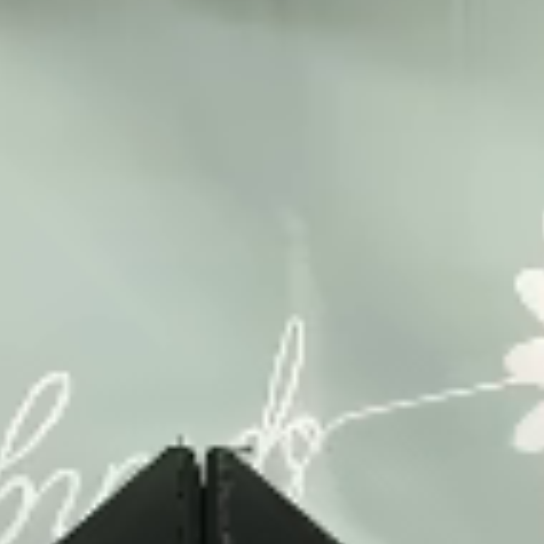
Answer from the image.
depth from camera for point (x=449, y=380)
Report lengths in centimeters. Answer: 36.4
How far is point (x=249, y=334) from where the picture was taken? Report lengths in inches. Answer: 12.9
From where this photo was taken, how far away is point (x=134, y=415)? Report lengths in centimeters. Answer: 30.9
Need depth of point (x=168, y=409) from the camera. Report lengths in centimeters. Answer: 31.5
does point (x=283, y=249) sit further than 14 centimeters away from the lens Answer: yep
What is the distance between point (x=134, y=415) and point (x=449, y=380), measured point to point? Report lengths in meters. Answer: 0.095
